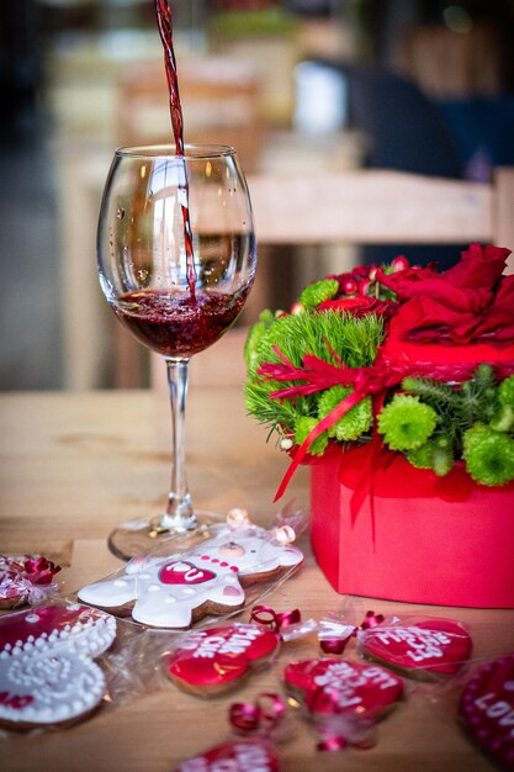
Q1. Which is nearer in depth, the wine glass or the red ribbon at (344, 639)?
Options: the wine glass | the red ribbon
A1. the red ribbon

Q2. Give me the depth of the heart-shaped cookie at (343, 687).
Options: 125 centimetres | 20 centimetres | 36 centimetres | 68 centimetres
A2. 68 centimetres

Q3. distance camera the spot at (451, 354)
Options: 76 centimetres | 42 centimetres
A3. 76 centimetres

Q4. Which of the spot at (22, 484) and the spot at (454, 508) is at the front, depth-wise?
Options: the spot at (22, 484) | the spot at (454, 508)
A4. the spot at (454, 508)

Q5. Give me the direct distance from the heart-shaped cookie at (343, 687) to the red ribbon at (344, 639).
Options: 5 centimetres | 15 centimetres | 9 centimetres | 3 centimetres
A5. 5 centimetres

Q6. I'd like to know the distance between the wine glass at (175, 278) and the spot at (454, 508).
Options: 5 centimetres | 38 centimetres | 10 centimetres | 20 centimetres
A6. 20 centimetres

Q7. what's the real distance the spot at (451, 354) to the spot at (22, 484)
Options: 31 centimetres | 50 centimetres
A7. 31 centimetres

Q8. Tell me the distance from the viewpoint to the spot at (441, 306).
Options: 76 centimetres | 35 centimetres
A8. 76 centimetres

